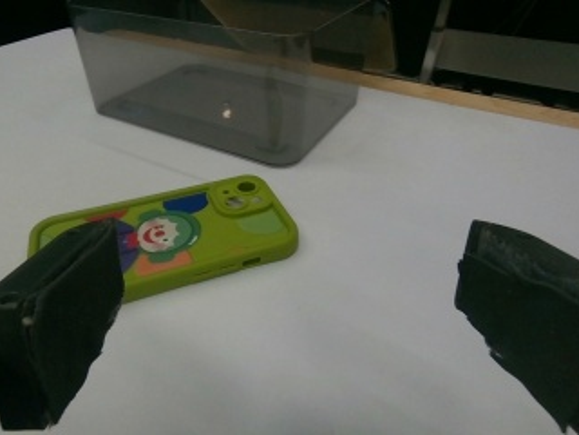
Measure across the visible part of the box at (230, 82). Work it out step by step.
True size ≈ 23.0 cm
Edge pixels: (89, 82), (344, 82)
Apparent size = 344 - 89 = 255 px
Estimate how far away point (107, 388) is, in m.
0.170
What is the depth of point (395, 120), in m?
0.367
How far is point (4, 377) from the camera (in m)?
0.062
